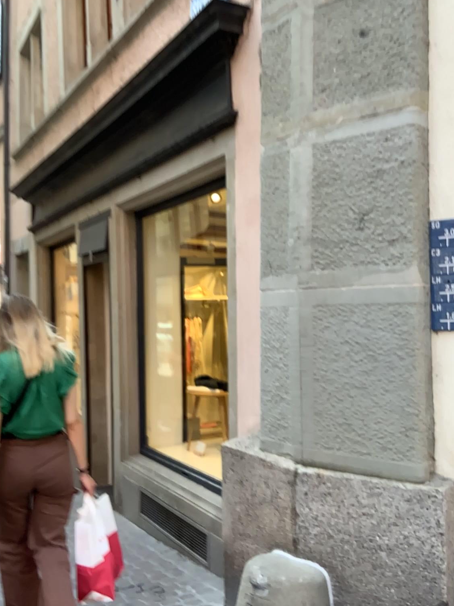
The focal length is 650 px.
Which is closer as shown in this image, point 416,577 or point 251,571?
point 416,577

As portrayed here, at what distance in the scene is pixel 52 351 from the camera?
9.58 ft

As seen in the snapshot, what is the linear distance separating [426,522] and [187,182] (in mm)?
2662

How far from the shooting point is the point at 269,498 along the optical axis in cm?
298

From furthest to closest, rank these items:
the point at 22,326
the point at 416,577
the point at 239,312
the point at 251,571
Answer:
1. the point at 239,312
2. the point at 22,326
3. the point at 251,571
4. the point at 416,577

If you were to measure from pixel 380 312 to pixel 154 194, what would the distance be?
252 centimetres

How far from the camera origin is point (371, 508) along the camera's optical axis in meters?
2.60

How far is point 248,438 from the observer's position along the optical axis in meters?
3.34

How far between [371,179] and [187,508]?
256cm

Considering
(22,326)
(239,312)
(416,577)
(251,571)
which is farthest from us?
(239,312)

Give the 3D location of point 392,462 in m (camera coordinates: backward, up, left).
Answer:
(-2.59, -0.64, -0.67)

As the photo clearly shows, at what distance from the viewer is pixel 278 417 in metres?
3.08

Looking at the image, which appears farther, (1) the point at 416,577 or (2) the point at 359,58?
(2) the point at 359,58

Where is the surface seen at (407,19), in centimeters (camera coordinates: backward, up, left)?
(-257, 115, -73)

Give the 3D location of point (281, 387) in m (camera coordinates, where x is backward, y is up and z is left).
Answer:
(-3.02, -0.39, -0.26)

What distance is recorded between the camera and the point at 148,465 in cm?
490

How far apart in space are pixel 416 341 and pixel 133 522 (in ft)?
10.2

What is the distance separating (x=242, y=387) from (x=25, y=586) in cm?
136

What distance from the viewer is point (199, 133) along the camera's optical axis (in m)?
4.01

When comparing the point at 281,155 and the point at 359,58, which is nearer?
the point at 359,58

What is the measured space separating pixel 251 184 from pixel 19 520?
1.91m

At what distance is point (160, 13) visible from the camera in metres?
4.38

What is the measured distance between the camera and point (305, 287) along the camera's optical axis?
112 inches
